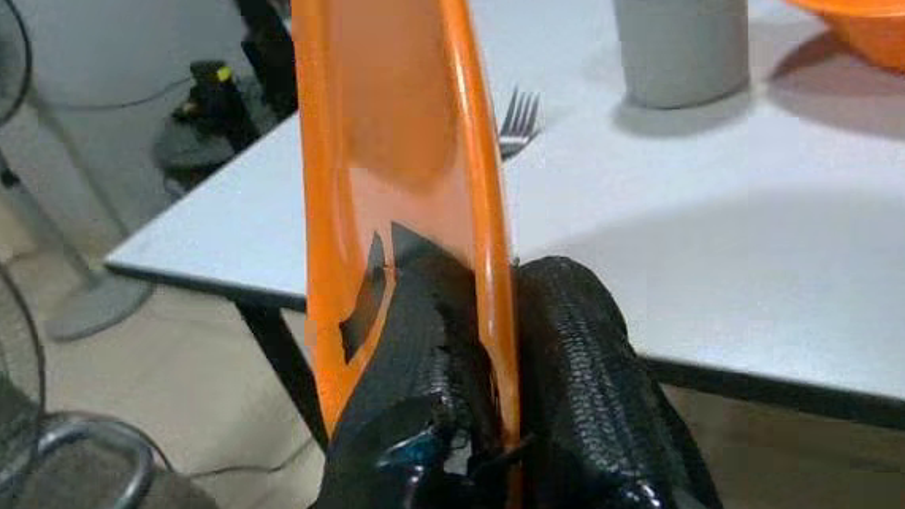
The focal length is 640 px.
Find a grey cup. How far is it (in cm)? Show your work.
Position in the image: (682, 22)
Opposite edges: (621, 38), (747, 17)
Apparent size = √((747 − 621)² + (38 − 17)²) = 128 px
True size ≈ 7.7 cm
Distance = focal length × true size / apparent size = 640 × 7.7 / 128 = 38.5 cm
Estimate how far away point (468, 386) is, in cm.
6.3
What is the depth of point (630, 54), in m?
0.421
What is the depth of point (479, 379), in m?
0.065
